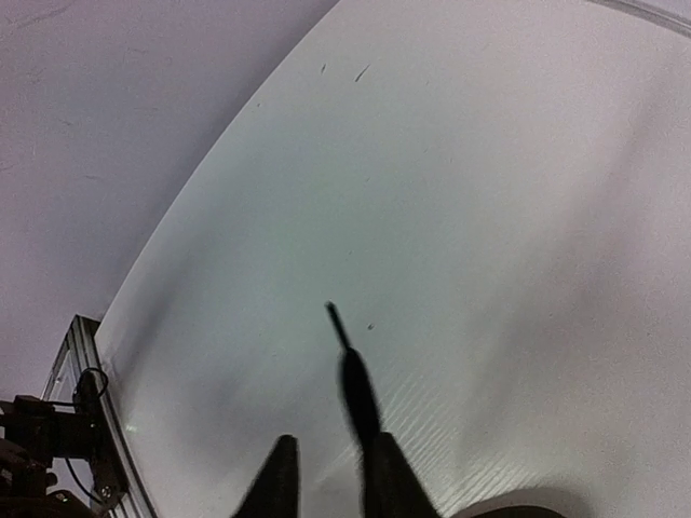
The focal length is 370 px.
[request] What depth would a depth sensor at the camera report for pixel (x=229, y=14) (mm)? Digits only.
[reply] 405
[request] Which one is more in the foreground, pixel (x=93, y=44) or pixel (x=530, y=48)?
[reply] pixel (x=530, y=48)
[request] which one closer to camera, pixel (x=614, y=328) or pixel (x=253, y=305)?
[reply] pixel (x=614, y=328)
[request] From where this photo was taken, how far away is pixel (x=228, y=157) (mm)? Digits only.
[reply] 439
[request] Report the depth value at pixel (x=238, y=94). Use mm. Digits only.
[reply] 479
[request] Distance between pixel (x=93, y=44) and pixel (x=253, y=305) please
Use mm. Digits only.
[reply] 361
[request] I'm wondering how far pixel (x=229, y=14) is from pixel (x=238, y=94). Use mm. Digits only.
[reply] 117
